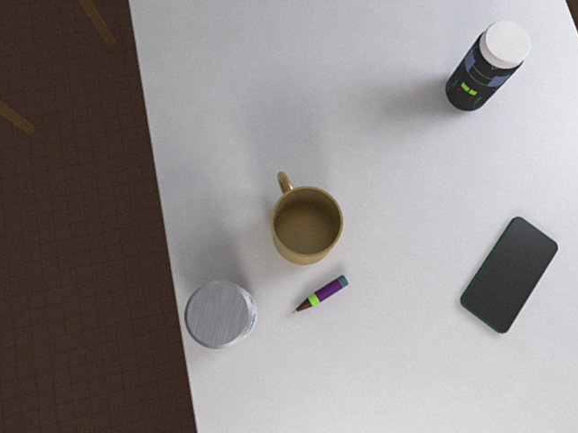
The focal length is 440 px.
Q1. Work out how far the phone seen at 508,274 is from the camera's viewpoint. (in centimetres) Format: JSON
A1. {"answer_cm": 60.3}

Q2. The jar seen at 488,65 is how far from the camera (centimetres)? Format: JSON
A2. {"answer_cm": 55.1}

Q3. What is the distance between the marker seen at 322,293 and the surface at 412,303, measured point to point (centimetres)? Format: JSON
A3. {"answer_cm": 12.7}

